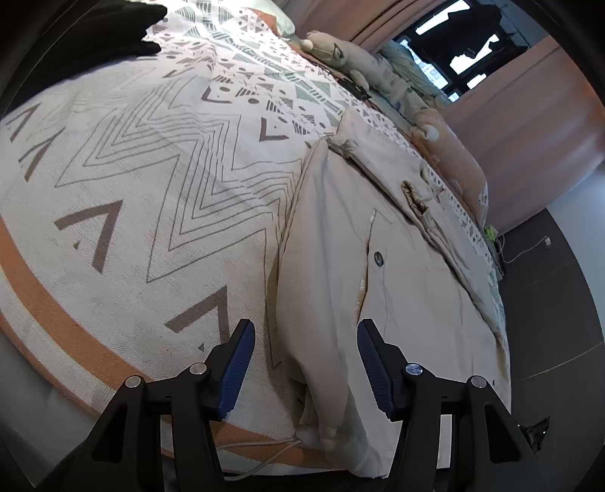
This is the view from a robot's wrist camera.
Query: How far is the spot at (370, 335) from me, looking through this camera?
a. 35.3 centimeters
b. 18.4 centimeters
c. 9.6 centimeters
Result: c
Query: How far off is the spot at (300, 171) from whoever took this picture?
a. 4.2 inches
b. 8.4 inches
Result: b
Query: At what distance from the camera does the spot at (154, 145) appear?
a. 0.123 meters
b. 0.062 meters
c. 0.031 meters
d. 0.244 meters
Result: a
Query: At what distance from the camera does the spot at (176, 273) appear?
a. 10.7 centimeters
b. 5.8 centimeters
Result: a
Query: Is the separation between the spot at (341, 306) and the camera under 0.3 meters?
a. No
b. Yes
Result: b
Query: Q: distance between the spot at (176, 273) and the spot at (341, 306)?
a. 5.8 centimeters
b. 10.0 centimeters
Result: b
